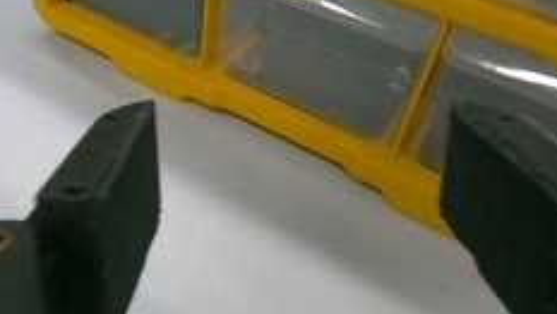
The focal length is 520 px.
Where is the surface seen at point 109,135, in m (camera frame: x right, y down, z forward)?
(-0.029, -0.004, 0.087)

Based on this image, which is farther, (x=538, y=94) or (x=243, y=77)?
(x=243, y=77)

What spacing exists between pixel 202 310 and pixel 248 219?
5.4 cm

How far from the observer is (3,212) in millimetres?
243

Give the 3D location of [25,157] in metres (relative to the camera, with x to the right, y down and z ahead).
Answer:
(-0.133, 0.000, 0.269)

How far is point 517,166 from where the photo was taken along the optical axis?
0.083 meters

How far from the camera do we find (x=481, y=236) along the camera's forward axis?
9.6cm

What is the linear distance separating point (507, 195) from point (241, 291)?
16.5 cm

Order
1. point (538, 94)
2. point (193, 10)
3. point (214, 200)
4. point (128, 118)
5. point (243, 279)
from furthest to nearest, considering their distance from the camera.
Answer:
point (193, 10) > point (214, 200) > point (243, 279) > point (538, 94) > point (128, 118)

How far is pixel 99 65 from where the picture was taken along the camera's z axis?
33.4cm

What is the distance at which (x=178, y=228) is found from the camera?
0.826ft

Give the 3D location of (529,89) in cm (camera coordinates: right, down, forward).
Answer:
(10.1, -2.7, 21.2)

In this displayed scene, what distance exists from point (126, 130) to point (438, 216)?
21.2 cm

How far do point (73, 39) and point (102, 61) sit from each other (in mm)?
34

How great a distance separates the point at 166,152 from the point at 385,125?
0.119 m

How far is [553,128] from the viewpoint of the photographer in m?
0.233

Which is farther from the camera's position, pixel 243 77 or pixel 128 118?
pixel 243 77

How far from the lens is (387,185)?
0.274 meters

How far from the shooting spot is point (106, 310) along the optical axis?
0.243 ft

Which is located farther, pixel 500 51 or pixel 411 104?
pixel 411 104

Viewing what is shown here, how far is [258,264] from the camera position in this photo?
0.804ft

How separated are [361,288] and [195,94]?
14.4cm

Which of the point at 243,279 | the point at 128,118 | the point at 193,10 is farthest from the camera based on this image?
the point at 193,10
